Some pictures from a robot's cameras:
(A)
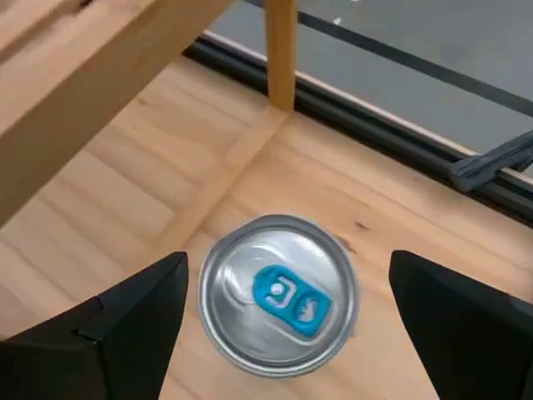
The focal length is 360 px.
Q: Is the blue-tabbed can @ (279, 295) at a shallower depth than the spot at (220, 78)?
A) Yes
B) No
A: A
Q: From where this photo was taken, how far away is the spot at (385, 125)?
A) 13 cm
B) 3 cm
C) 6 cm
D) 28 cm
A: D
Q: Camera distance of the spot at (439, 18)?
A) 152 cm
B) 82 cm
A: A
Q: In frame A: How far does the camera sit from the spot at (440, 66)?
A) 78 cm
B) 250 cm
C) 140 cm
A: C
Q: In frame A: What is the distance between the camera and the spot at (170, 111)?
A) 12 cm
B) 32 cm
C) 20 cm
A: B
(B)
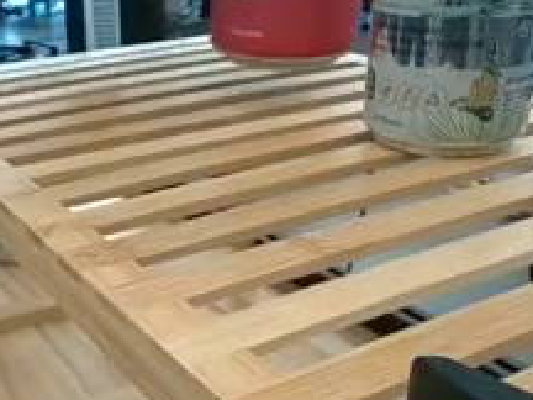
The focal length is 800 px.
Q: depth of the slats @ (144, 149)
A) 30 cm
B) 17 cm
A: A
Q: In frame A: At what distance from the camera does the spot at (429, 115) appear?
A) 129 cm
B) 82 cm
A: A
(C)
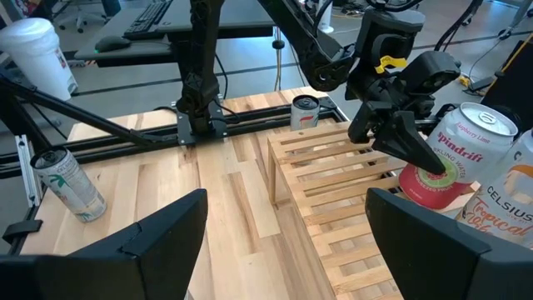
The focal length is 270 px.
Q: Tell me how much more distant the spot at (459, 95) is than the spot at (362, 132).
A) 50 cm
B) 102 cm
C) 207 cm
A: C
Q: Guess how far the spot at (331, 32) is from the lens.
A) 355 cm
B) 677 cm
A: A
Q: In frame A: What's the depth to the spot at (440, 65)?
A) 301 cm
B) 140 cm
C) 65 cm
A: B
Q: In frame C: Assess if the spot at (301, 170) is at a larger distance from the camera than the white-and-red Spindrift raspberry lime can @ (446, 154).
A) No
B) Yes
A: B
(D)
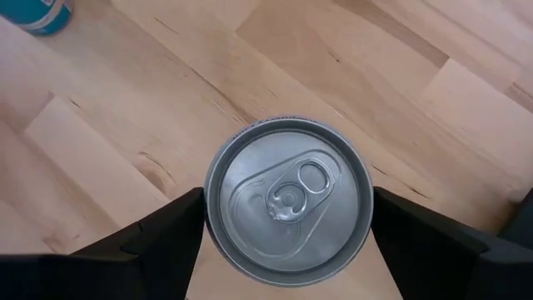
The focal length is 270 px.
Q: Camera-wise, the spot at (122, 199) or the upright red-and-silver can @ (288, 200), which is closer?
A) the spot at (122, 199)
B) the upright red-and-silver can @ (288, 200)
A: B
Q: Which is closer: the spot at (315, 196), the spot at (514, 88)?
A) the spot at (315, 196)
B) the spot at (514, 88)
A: A
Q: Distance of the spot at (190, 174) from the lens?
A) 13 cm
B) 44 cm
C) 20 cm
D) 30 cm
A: C
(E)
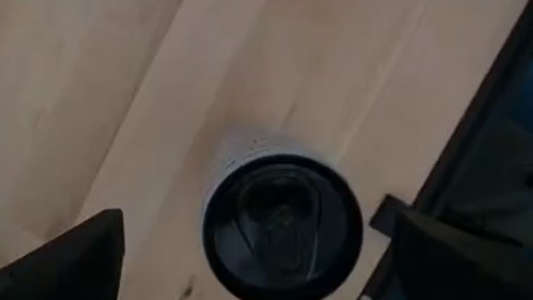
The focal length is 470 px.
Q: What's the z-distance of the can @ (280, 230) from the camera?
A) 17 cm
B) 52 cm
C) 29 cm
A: A
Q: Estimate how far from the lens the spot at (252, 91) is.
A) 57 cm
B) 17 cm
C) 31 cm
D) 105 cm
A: C
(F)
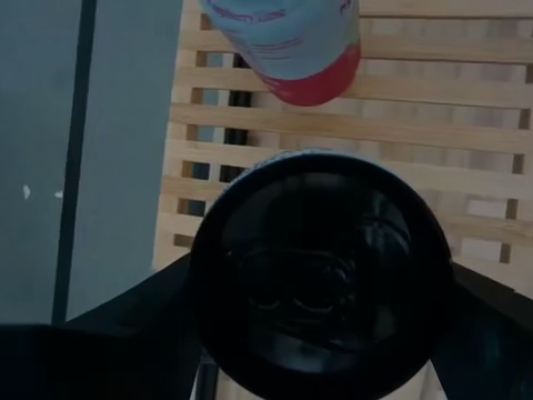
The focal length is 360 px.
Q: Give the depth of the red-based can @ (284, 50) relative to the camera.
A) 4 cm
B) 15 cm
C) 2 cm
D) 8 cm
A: B
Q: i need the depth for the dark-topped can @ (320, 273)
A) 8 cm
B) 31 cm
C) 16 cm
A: A
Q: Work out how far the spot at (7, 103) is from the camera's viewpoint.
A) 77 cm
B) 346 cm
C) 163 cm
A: C
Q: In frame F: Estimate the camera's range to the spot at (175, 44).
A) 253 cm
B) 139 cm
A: B
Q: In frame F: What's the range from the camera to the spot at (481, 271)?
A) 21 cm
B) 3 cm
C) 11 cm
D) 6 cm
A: A
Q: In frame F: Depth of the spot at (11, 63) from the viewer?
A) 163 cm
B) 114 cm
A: A
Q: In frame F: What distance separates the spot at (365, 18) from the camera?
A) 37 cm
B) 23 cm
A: B
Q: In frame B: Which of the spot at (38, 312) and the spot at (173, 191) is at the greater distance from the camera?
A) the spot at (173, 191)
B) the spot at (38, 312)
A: B
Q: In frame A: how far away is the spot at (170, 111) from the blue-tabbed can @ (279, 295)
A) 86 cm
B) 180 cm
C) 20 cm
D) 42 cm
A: C
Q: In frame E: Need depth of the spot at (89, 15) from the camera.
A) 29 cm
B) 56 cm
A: A
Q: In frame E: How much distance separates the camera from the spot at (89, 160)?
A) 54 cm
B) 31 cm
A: B
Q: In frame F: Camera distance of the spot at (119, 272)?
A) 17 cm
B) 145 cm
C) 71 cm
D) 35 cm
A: B
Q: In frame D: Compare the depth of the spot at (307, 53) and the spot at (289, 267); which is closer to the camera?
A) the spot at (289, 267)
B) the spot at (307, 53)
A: A
